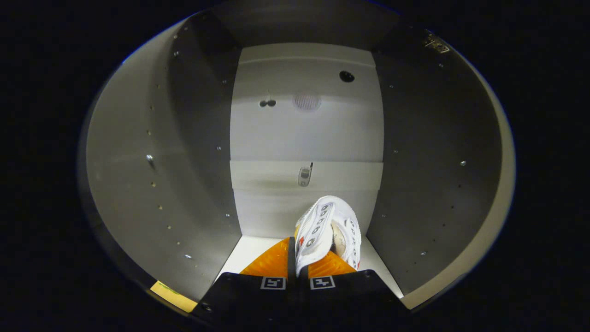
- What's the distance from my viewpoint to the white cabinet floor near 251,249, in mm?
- 303mm
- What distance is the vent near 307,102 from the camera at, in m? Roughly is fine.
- 0.28m
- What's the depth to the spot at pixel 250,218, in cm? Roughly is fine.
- 34cm
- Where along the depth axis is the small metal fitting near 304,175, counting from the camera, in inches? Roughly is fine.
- 12in
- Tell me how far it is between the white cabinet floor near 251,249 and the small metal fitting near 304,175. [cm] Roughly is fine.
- 24cm
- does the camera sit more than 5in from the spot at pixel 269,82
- yep
